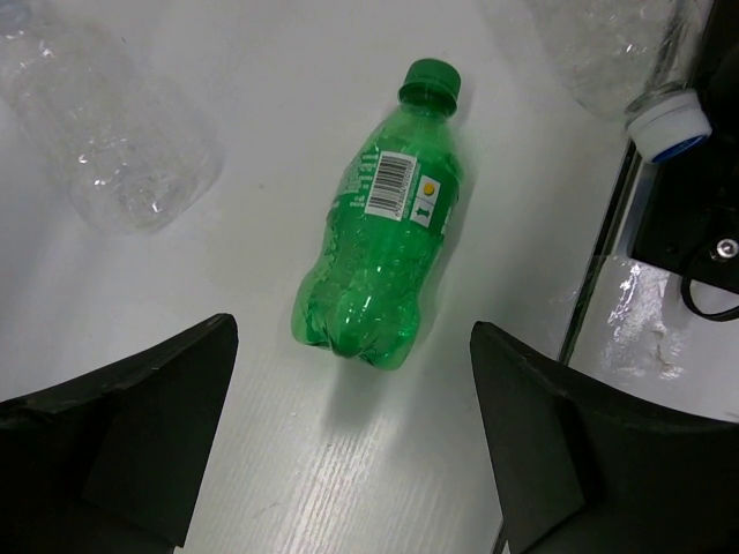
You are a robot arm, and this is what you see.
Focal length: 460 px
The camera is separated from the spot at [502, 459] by 11.6 centimeters.
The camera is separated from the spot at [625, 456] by 6.1 centimeters.
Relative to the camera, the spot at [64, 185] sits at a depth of 30.4 centimeters.
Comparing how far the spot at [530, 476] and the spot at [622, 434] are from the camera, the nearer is the spot at [622, 434].
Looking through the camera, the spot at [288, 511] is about 24.0 centimeters away.
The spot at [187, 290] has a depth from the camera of 27.5 centimeters.
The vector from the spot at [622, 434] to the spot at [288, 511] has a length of 21.9 centimeters.
